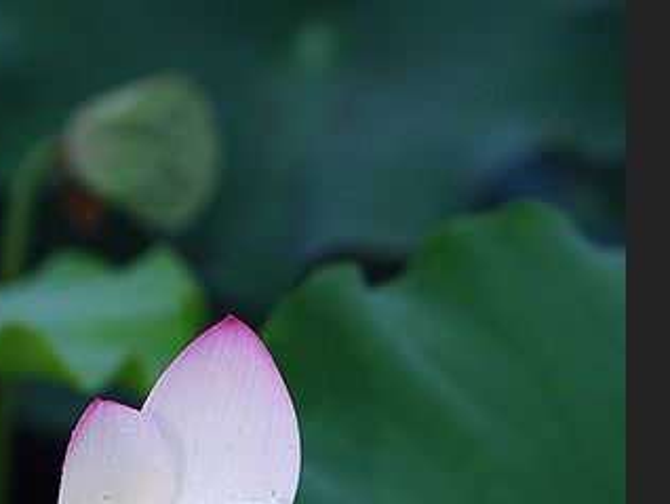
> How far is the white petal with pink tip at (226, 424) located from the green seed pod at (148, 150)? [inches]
~26.7 inches.
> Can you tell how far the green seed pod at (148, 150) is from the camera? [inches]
~57.0 inches.
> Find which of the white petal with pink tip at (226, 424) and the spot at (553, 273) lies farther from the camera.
The spot at (553, 273).
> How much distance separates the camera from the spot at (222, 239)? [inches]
~66.2 inches.
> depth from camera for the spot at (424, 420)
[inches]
~41.9 inches.
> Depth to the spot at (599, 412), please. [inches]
~42.7 inches.
